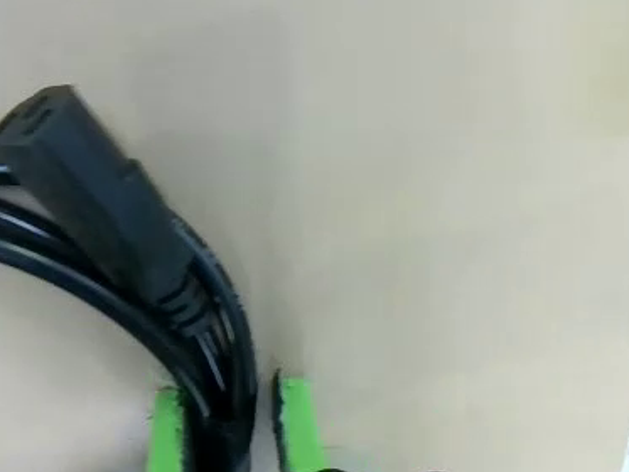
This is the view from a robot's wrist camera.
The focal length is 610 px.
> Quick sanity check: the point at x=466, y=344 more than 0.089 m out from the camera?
Yep
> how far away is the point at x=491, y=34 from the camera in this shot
0.145 m
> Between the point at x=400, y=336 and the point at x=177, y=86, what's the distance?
0.086 m
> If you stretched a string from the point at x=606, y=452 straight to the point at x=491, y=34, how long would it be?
0.154 m
